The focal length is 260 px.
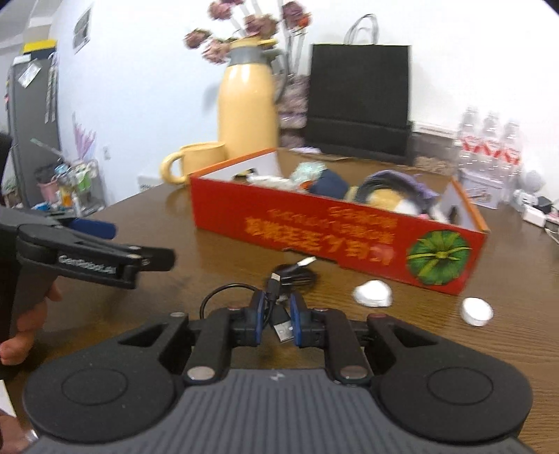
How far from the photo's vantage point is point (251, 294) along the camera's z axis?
0.726ft

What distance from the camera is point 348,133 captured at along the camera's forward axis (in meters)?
0.572

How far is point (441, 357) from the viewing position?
0.055 meters

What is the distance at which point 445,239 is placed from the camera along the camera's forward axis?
19.1 cm

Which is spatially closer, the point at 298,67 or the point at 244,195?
the point at 244,195

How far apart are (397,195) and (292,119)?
419 millimetres

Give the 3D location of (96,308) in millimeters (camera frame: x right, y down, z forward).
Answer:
(-170, 69, 192)

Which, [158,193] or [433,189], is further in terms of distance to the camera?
[158,193]

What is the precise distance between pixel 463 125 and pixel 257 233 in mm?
593

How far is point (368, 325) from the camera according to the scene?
8.6 cm

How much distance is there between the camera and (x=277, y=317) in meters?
0.129

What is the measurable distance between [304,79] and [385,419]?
2.234 feet

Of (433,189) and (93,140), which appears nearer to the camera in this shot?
(433,189)

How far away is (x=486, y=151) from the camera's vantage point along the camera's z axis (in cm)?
46.0

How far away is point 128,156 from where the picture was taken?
1.216 m

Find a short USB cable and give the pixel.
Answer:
(279, 314)

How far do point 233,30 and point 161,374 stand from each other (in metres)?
0.972

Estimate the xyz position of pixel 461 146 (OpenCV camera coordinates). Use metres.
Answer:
(0.394, -0.189, 0.441)
